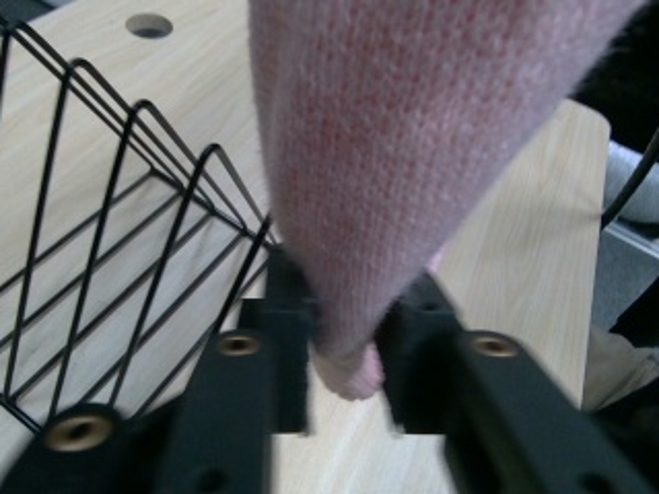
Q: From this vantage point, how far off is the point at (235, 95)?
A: ~17.6 in
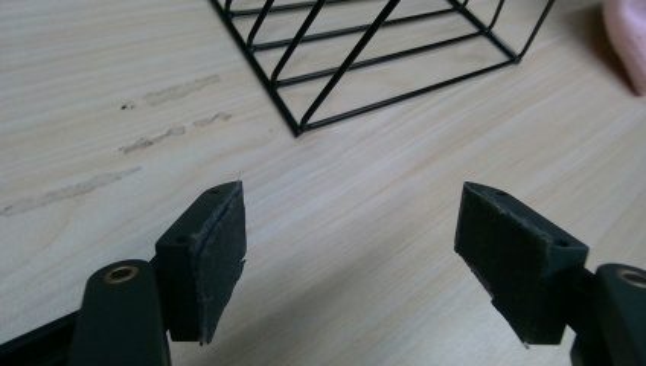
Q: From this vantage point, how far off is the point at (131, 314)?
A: ~2.1 in
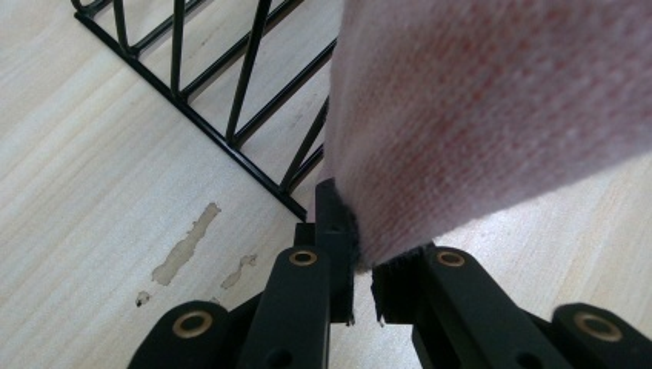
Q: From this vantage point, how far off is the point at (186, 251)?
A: ~5.6 in
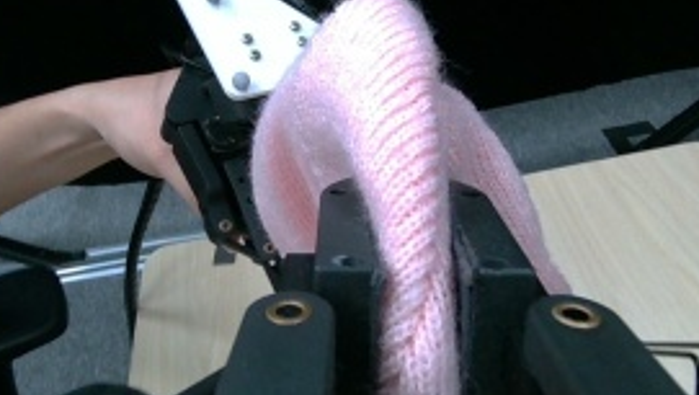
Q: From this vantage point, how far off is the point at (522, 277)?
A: ~3.1 in
